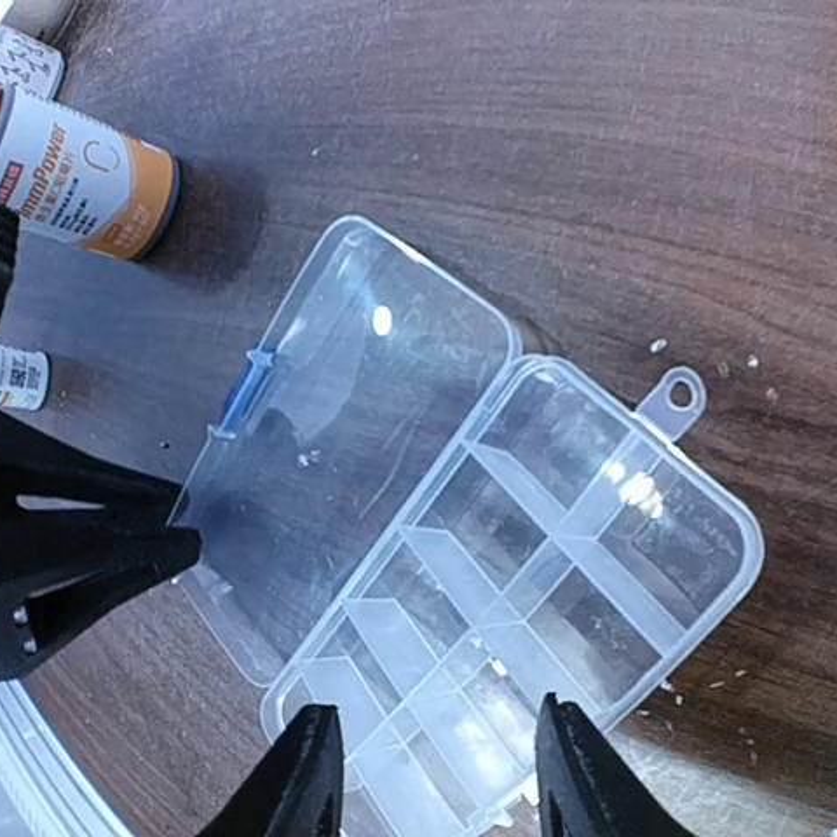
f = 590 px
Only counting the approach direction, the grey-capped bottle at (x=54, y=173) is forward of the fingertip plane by 13 centimetres.
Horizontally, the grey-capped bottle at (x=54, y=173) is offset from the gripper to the left.
